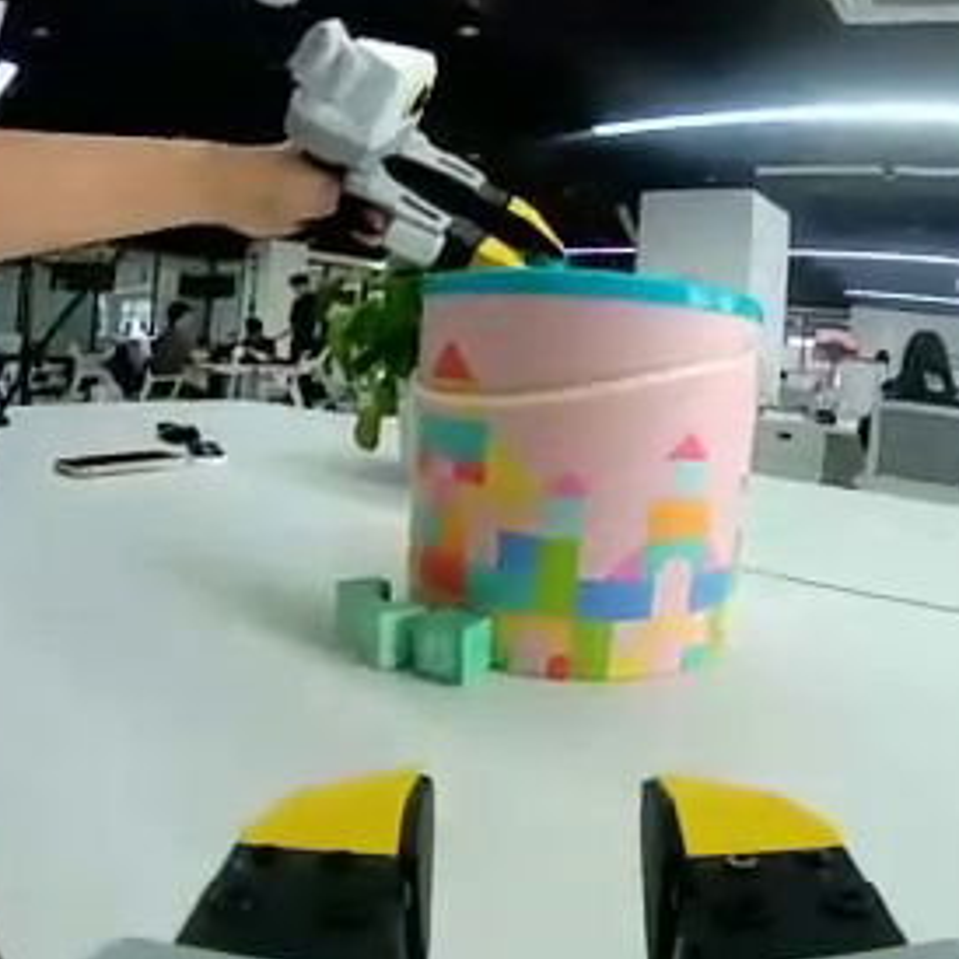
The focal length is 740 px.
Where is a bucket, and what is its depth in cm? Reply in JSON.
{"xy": [579, 435], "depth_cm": 34.5}
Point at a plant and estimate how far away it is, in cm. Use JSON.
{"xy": [369, 330], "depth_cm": 84.5}
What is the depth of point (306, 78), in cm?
35.8
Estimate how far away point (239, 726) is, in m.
0.28
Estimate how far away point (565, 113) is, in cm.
441.3
